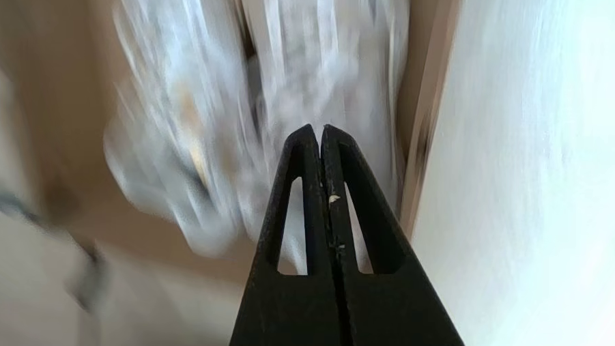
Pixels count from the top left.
Seen from the camera, the blurred sneakers at (x=321, y=10) lie at a depth of 298 mm.
The blurred sneakers at (x=321, y=10) lie at a distance from the point at (x=137, y=35) of about 147 mm.
The point at (x=5, y=93) lies at a distance from the point at (x=99, y=12) of about 109 mm.
From the look of it, the point at (x=5, y=93) is 326 mm from the camera.
Seen from the camera, the point at (x=137, y=35) lies at a depth of 333 mm.
Going straight from the point at (x=214, y=15) to the point at (x=189, y=54) covers 35 mm.
The distance from the camera to the point at (x=177, y=83) is 328 mm.
